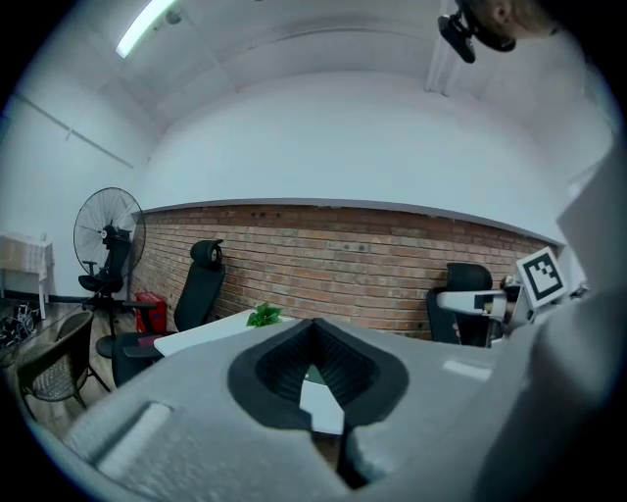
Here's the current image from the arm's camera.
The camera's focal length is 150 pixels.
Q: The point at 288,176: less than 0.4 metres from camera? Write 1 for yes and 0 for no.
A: 0
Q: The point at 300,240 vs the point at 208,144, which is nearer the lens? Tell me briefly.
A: That would be the point at 300,240.
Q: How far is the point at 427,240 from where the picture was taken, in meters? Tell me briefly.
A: Looks like 0.748 metres.
